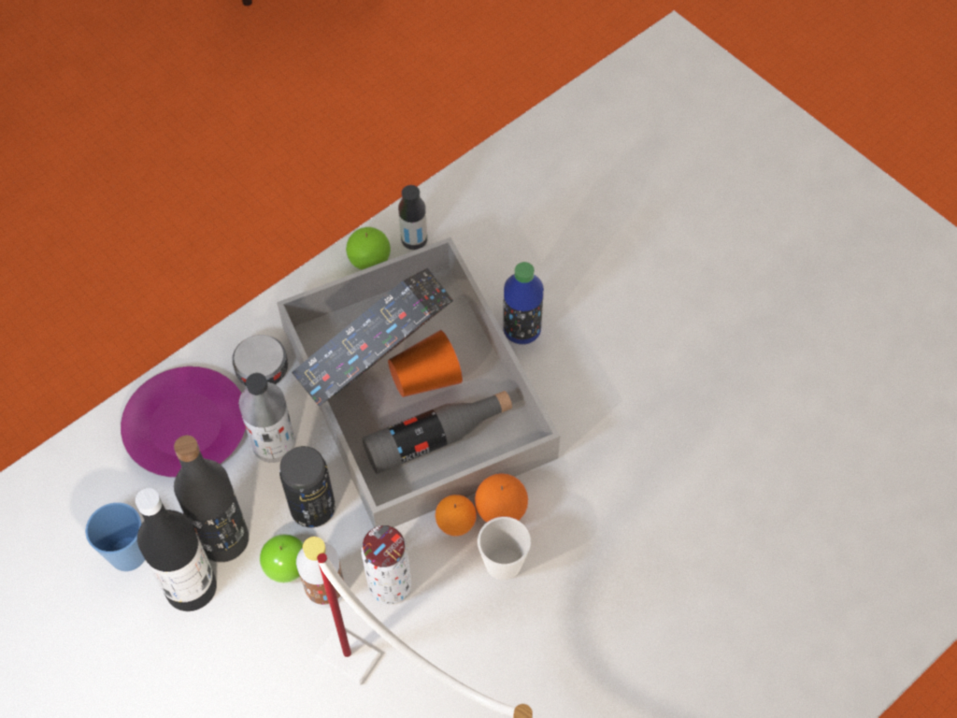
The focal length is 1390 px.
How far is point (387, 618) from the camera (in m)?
2.00
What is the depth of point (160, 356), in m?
3.29
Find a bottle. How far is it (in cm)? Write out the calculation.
Position in the image: (174, 554)
Endpoints: (147, 561), (197, 536)
Size in the image = √((197 − 147)² + (561 − 536)²) = 56 px
Physical size ≈ 7.3 cm
Depth = focal length × physical size ÷ size in the image = 1390 × 7.3 ÷ 56 = 181.2 cm
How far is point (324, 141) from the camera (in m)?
3.62
